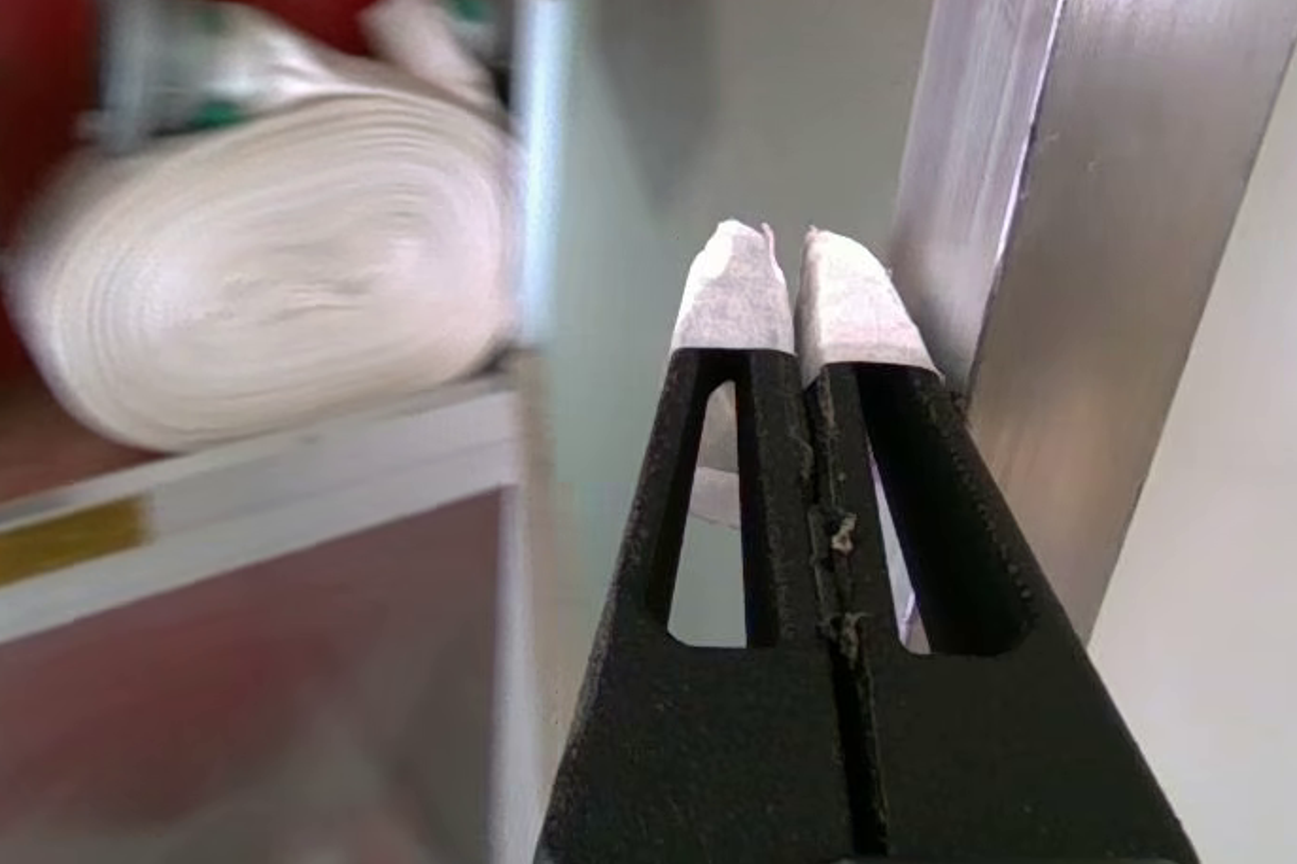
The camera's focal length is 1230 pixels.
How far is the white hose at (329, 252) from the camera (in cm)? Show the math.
Real size ≈ 27.6 cm
Endpoints: (24, 337), (510, 202)
Apparent size = √((510 − 24)² + (337 − 202)²) = 504 px
Distance from the camera = focal length × real size / apparent size = 1230 × 27.6 / 504 = 67.4 cm
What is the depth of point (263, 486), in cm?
70.5
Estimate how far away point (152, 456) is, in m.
0.68
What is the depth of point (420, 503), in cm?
78.1
